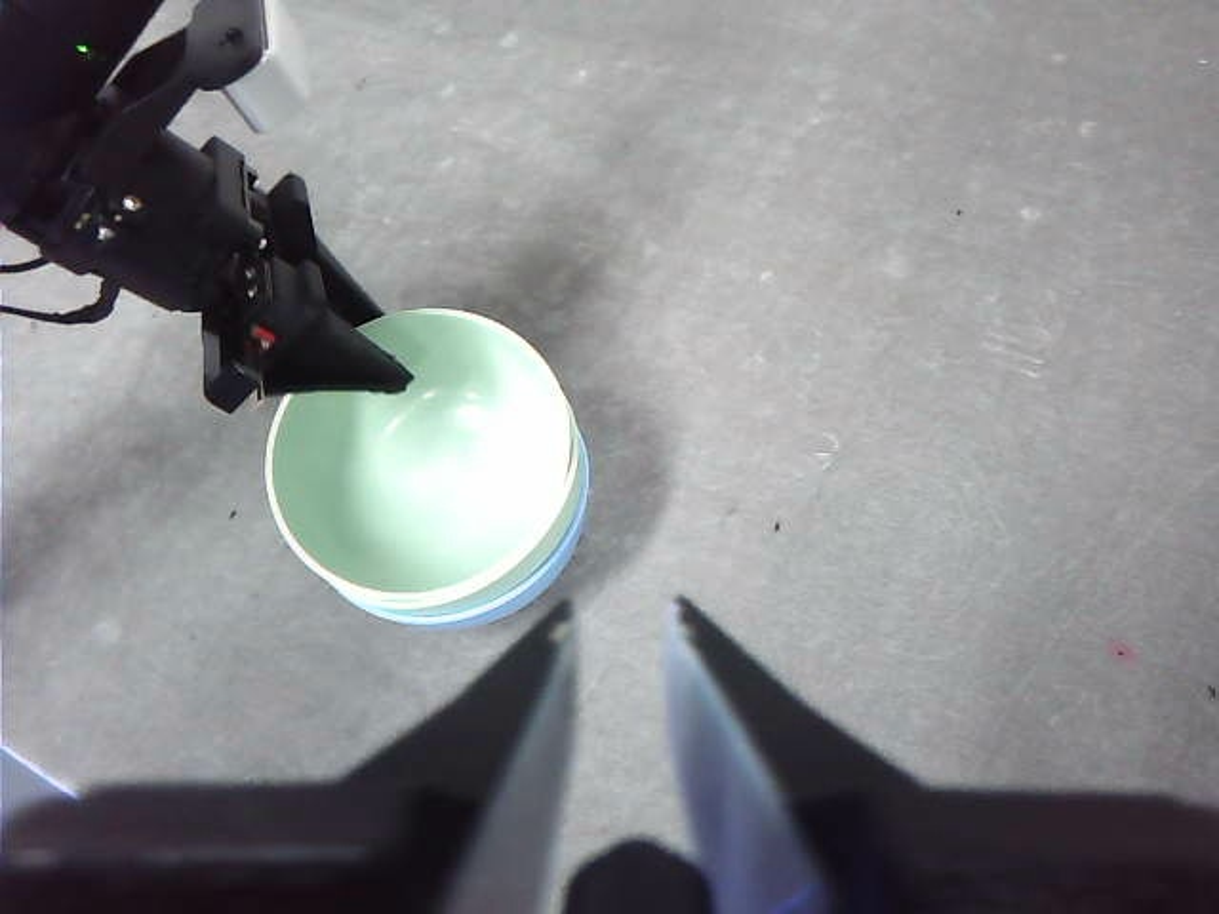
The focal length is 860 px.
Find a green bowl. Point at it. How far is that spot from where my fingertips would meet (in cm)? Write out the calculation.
Where the fingertips would meet: pixel (623, 619), depth: about 13.4 cm
Green bowl: pixel (412, 496), depth: about 43.0 cm
Ahead = object depth - fingertip depth = 43.0 - 13.4 = 29.6 cm
Right of the fingertips: about -10.6 cm
Down from the fingertips: about -0.5 cm
Distance = sqrt(ahead^2 + right^2 + down^2) = sqrt(29.6^2 + (-10.6)^2 + (-0.5)^2) = 31.4 cm
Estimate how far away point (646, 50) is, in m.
0.645
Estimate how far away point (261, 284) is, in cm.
33.2
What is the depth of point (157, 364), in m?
0.550
